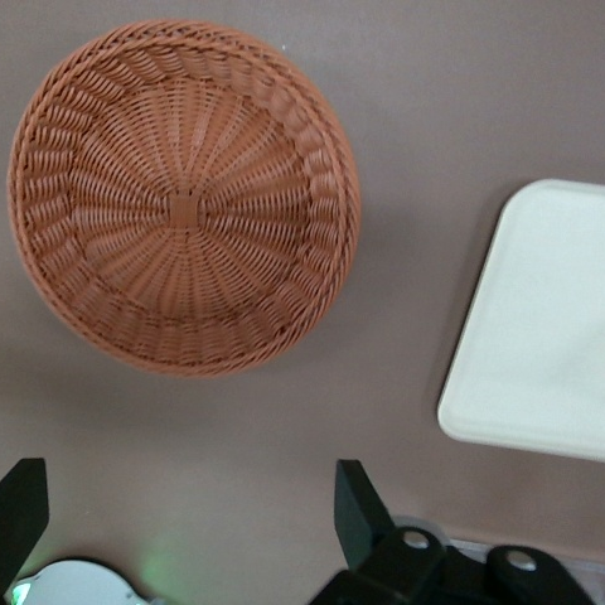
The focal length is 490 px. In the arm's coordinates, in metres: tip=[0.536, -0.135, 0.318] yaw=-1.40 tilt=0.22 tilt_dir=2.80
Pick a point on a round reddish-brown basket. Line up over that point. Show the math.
Round reddish-brown basket: pixel (184, 189)
Where the gripper would land: (251, 248)
Offset right in the picture ≈ -0.060 m
Offset up in the picture ≈ 0.054 m
Picture right, in the arm's axes = (cos(yaw), sin(yaw)) = (cos(-1.40), sin(-1.40)) = (0.170, -0.985)
Picture up, in the arm's axes = (-sin(yaw), cos(yaw)) = (0.985, 0.170)
Move = offset right × picture right + offset up × picture up = -0.060 × (0.170, -0.985) + 0.054 × (0.985, 0.170) = (0.043, 0.068) m
Goal = tip + move = (0.536, -0.135) + (0.043, 0.068) = (0.579, -0.067) m
Distance to move = √(0.043² + 0.068²) = 0.080 m
Lined up already (within 0.02 m)? 0.080 ≥ 0.02, so no
